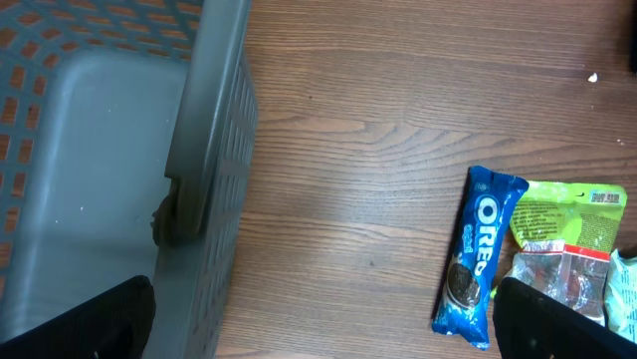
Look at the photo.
<question>What's the sideways correction so the jaws line up with the grey basket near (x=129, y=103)? A rough figure will do. Spell it out.</question>
<answer>left: twenty-three centimetres</answer>
<question>Where is the Oreo pack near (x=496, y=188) left-right relative to the gripper fingers, and how far? A rough figure will do. Spell it out.</question>
<answer>right: twenty centimetres</answer>
<question>How far past the fingertips, in the pointing direction, is the Oreo pack? A rough figure will do. Spell it out.</question>
<answer>twenty-five centimetres</answer>
<question>Tell me whether the jaws would still fall short of the grey basket once pushed 40 centimetres along their axis. Return a boolean.</question>
<answer>false</answer>
